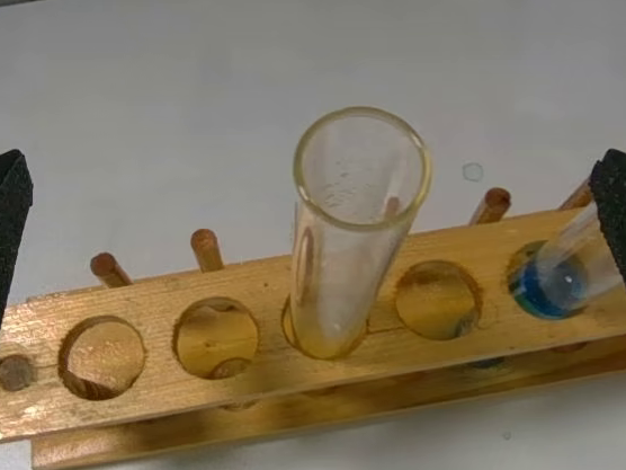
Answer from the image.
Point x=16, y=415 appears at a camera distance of 7 in.
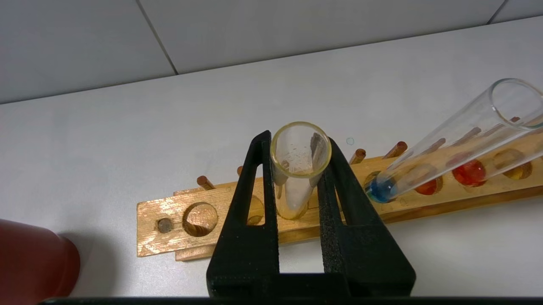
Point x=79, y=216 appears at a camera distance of 11 in.
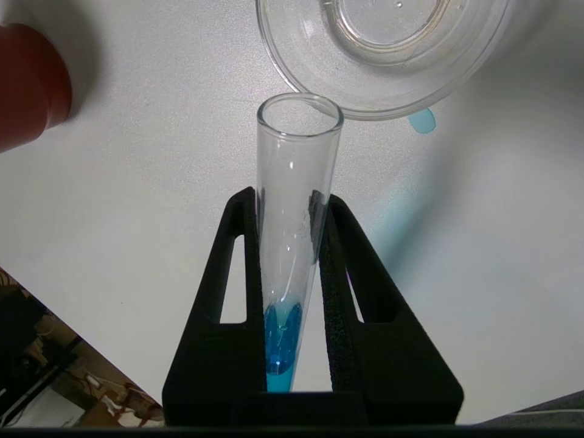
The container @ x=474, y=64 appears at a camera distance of 6 in.
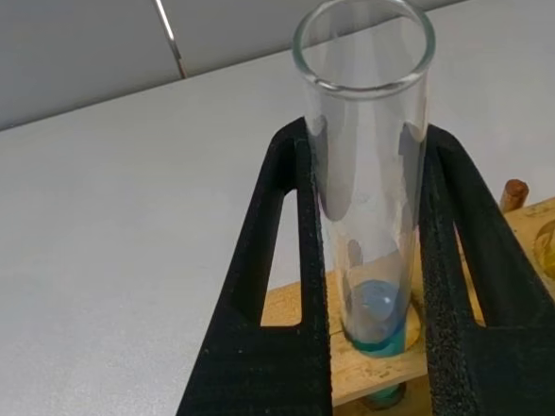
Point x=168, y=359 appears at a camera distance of 11 in.
